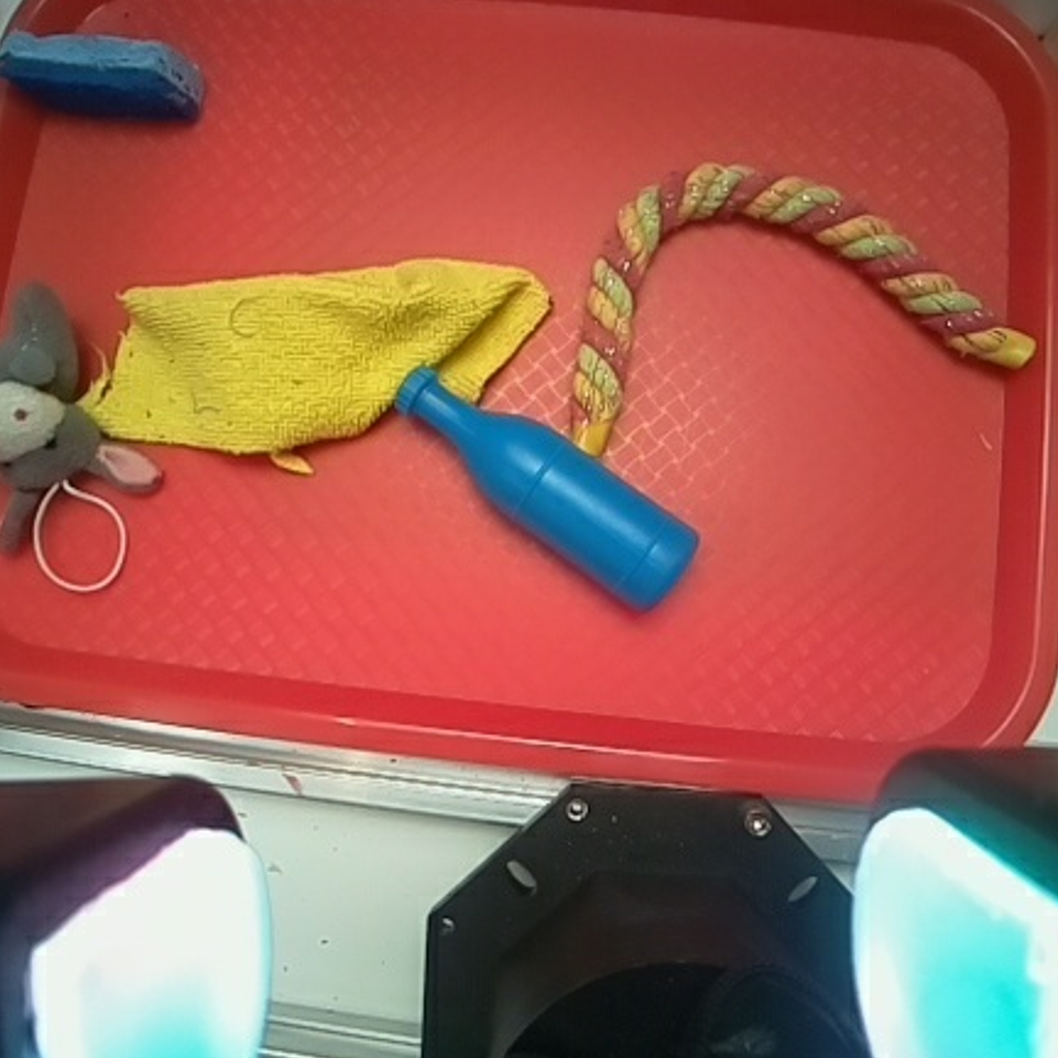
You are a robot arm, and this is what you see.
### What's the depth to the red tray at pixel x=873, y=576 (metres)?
That's 0.285 m.

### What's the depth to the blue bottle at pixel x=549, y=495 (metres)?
That's 0.266 m.

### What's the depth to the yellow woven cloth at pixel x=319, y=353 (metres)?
That's 0.273 m.

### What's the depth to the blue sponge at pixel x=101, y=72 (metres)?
That's 0.295 m.

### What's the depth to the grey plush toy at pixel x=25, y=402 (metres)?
That's 0.269 m.

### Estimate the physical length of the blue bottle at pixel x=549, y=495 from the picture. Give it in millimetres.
Roughly 114 mm.

